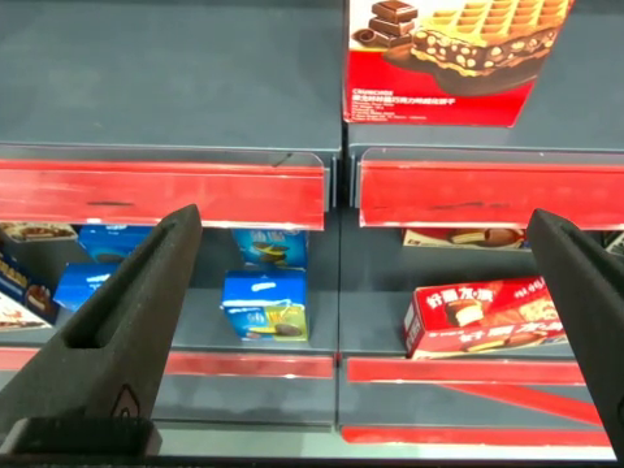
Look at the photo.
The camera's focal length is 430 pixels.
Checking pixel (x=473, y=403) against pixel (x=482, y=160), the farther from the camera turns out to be pixel (x=473, y=403).
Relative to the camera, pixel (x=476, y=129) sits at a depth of 23.3cm.
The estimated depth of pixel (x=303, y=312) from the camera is 50.5cm.
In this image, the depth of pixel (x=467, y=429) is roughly 58.5cm.
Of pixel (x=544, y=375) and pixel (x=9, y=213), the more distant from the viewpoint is pixel (x=544, y=375).
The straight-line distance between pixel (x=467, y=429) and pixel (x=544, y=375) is 13.1cm.
